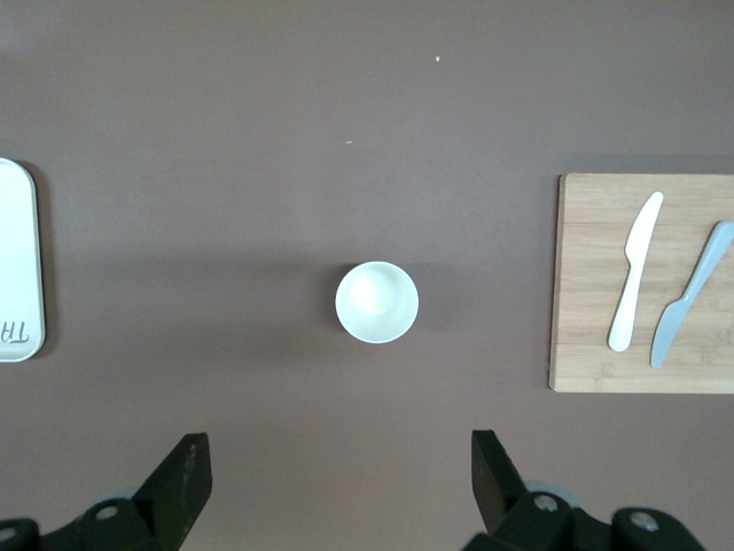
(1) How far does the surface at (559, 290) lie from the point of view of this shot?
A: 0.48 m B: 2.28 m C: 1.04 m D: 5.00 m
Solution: A
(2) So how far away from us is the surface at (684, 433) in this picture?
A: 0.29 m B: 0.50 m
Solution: B
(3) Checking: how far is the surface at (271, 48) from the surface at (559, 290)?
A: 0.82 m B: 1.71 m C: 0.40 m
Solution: C
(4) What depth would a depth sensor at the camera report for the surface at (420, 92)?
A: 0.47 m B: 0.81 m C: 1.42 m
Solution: A
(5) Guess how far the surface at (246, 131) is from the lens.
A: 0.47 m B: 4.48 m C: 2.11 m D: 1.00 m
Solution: A
